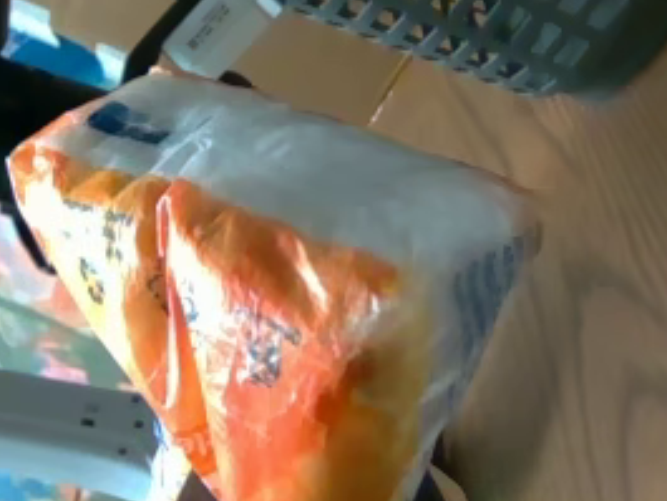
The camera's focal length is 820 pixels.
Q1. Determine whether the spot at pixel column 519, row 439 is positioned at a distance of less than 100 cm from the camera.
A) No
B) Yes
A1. B

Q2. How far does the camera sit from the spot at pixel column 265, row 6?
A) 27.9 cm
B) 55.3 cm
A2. A

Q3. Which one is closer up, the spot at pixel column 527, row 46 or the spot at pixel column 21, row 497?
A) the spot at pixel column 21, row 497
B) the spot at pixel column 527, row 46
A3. B

